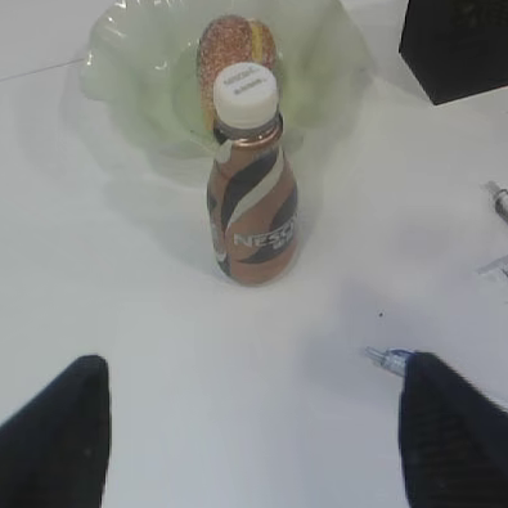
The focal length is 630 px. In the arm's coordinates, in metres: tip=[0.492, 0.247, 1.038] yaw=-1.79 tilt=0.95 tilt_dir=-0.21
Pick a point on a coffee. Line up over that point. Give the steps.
Coffee: pixel (252, 197)
Spot straight below the gripper: below the image
Offset right in the image ≈ -0.001 m
Offset up in the image ≈ 0.174 m
Image right, in the arm's axes = (cos(yaw), sin(yaw)) = (cos(-1.79), sin(-1.79)) = (-0.217, -0.976)
Image up, in the arm's axes = (-sin(yaw), cos(yaw)) = (0.976, -0.217)
Move = offset right × image right + offset up × image up = -0.001 × (-0.217, -0.976) + 0.174 × (0.976, -0.217) = (0.170, -0.037) m
New position = tip + move = (0.492, 0.247) + (0.170, -0.037) = (0.662, 0.210) m
Length of the move = √(0.170² + (-0.037)²) = 0.174 m
Already lined up (within 0.02 m)? 0.174 ≥ 0.02, so no
